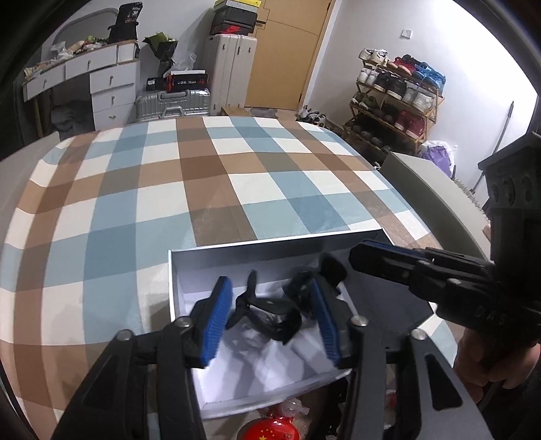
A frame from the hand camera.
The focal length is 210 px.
[request] Which lies at the greater depth: the surface at x=387, y=217 or the surface at x=265, y=293?
[reply] surface at x=387, y=217
[request] The surface at x=304, y=340 further away than the surface at x=316, y=266? Return a boolean.
[reply] False
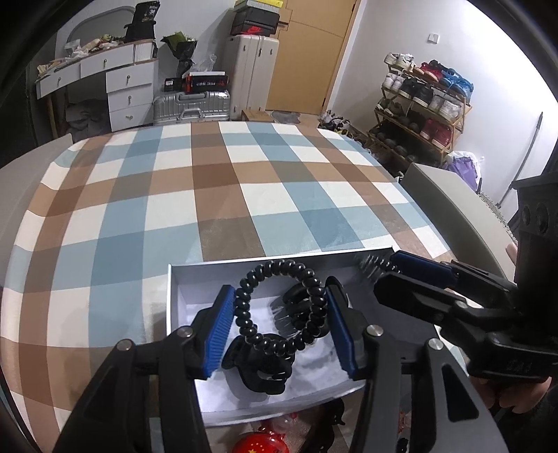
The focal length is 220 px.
[request] Which lies at the greater depth: the surface at x=332, y=261 or the surface at x=268, y=393?
[reply] surface at x=332, y=261
[request] The surface at x=107, y=143 further away than the surface at x=219, y=254? Return a boolean.
[reply] True
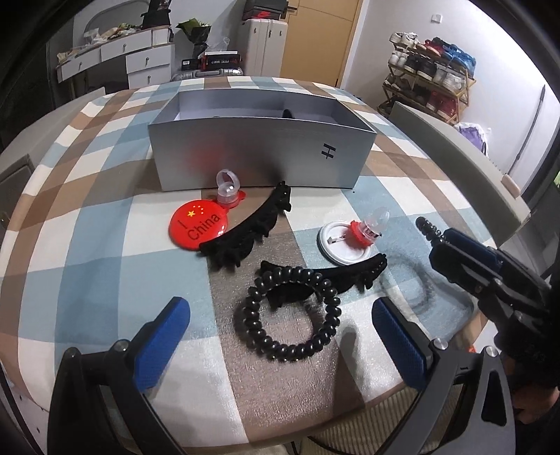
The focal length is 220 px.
[request] Which lies at the greater depth: the surface at x=194, y=389 or the surface at x=264, y=252?
[reply] surface at x=264, y=252
[request] The surface at x=338, y=405 further away than the surface at x=409, y=152? Return a boolean.
[reply] False
